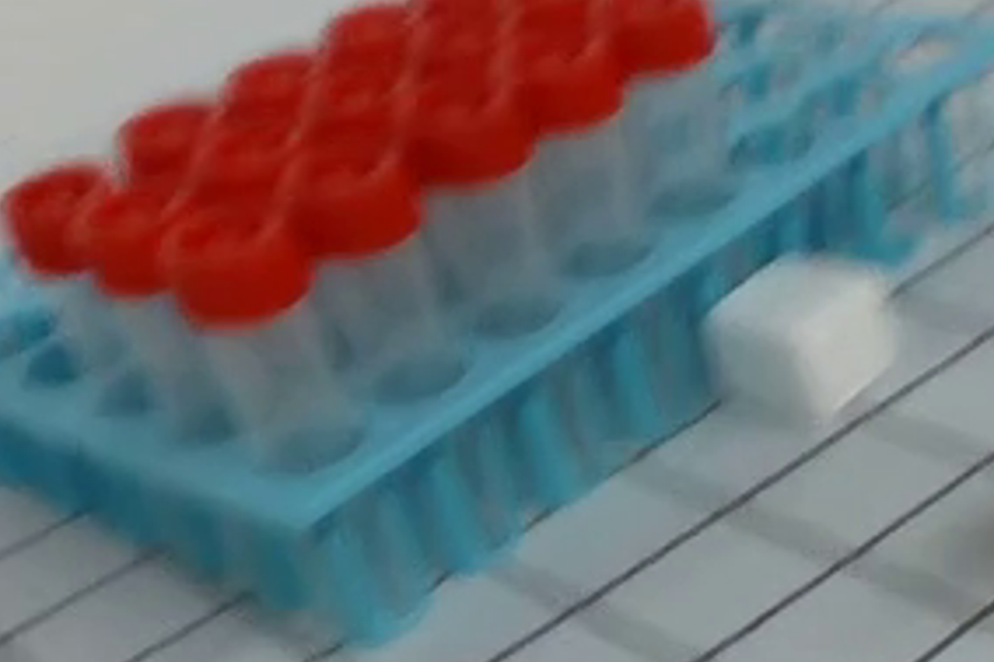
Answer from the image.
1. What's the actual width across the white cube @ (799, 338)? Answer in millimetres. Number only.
50
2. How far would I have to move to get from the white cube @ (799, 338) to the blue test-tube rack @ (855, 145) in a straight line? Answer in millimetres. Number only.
70
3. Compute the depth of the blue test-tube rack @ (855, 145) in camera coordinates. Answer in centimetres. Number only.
57.6
